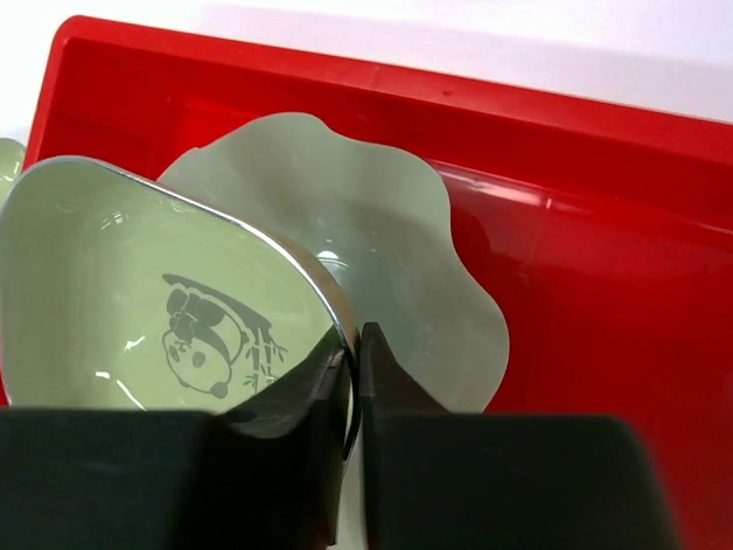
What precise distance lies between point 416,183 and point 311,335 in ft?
0.265

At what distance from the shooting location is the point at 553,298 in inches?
9.08

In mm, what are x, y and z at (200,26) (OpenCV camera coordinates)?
(-121, -181, 332)

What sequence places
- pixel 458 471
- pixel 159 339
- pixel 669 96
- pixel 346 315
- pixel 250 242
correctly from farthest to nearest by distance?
pixel 669 96
pixel 159 339
pixel 250 242
pixel 346 315
pixel 458 471

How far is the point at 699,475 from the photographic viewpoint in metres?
0.203

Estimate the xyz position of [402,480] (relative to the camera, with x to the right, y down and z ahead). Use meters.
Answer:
(0.002, 0.014, 0.031)

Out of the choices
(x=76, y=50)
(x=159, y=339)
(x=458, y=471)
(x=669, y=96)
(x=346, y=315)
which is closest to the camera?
(x=458, y=471)

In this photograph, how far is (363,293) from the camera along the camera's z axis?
219 mm

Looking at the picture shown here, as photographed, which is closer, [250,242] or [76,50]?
[250,242]

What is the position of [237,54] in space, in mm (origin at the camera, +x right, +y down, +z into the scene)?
(-63, -107, 222)

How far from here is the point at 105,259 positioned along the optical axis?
18.4cm

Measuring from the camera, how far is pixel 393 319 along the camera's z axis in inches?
8.32

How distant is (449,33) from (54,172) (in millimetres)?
212

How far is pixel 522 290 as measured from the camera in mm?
237

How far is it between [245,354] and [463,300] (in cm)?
9.0

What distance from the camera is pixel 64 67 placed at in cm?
27.2

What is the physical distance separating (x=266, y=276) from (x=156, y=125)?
225mm

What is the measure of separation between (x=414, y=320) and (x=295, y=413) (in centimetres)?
13.6

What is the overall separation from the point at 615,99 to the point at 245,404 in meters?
0.233

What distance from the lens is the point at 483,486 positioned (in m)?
0.030

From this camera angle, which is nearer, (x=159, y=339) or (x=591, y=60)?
(x=159, y=339)

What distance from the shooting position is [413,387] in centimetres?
9.0

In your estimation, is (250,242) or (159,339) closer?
(250,242)
